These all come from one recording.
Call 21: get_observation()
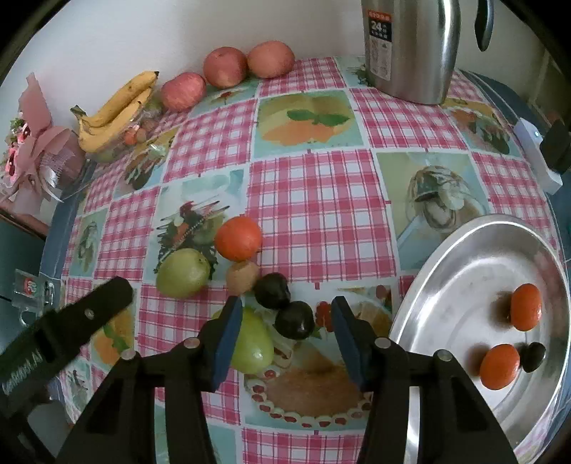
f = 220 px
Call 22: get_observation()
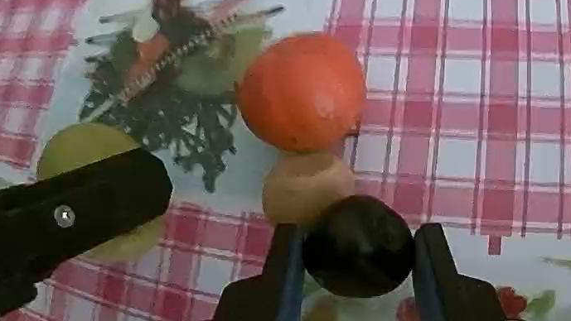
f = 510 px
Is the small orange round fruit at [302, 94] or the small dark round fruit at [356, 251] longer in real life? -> small orange round fruit
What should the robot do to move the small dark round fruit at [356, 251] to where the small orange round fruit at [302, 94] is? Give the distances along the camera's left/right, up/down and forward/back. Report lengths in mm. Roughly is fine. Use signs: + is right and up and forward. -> -14, +37, +21
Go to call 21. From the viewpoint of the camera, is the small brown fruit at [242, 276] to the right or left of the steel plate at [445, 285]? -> left
